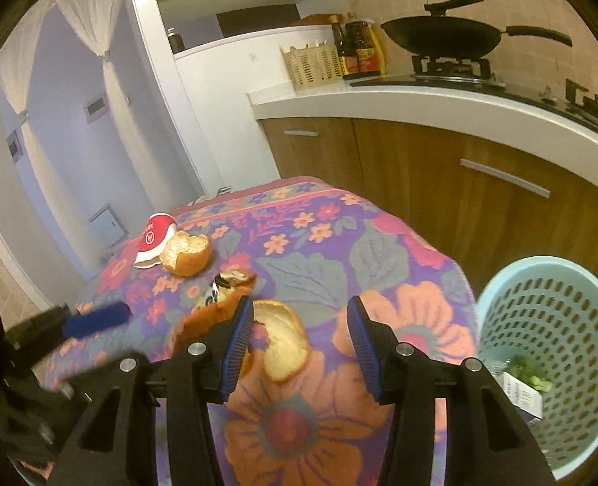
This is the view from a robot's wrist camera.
Q: Could you check if the wrapper near (209, 315) is closer to the camera than 80 mm? Answer yes or no.
A: No
Q: What's the range from the camera to the cup near (154, 241)? No need to be exact.
A: Roughly 316 mm
Q: I want the one farther from the camera, pixel (263, 247) or pixel (107, 219).
A: Pixel (107, 219)
Q: camera to pixel (177, 187) distance pls
No need to be exact.
A: Roughly 944 mm
Q: depth of pixel (274, 266)
No need to be exact.
A: Roughly 235 mm
Q: Along the viewing direction, how far away is pixel (316, 156)? No need to be exact.
A: Roughly 592 mm
